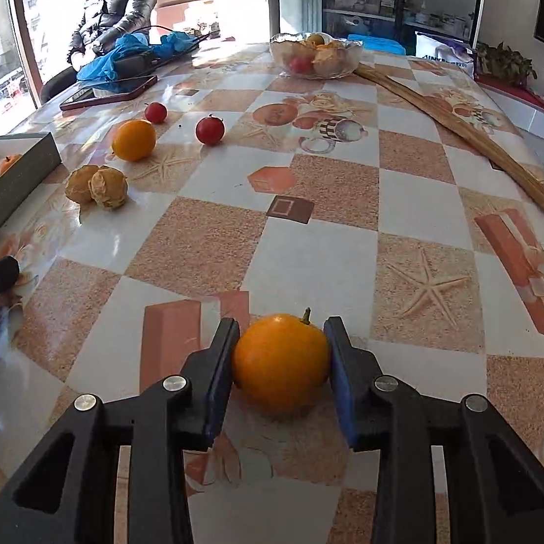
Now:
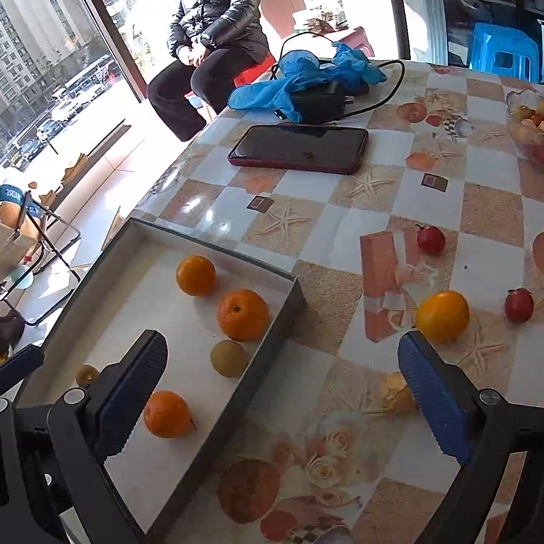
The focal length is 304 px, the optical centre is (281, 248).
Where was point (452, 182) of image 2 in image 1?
[202, 91]
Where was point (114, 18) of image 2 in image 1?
[29, 24]
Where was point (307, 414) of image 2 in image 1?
[30, 220]
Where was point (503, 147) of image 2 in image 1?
[269, 72]
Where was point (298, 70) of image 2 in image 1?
[122, 42]
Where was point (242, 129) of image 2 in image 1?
[79, 91]
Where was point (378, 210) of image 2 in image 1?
[134, 111]
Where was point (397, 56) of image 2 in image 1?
hidden
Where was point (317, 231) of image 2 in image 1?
[89, 128]
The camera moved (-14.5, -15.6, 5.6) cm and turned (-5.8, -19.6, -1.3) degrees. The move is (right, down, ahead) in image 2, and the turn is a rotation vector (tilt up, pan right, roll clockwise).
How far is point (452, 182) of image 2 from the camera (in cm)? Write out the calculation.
In image 1: (202, 91)
Lens distortion: too large to triangulate
Depth ≈ 25.3 cm
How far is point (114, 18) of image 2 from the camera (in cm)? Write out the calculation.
In image 1: (29, 24)
Lens distortion: too large to triangulate
Depth ≈ 131.3 cm
